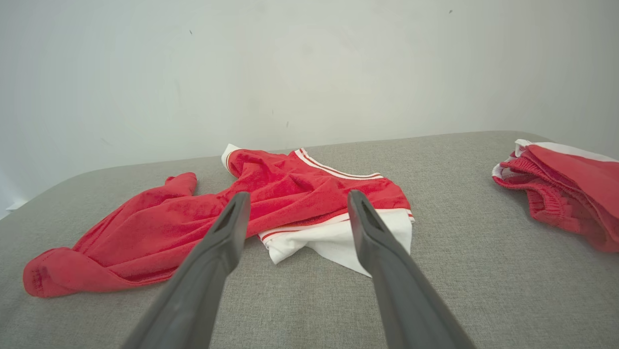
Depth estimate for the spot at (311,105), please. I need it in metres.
About 0.639 metres.
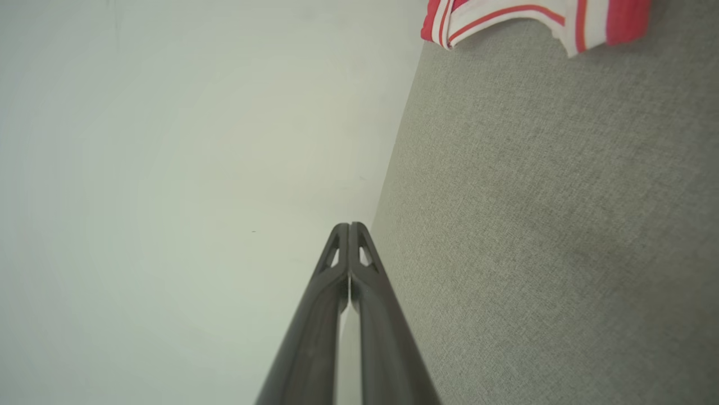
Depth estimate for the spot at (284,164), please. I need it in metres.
About 0.506 metres.
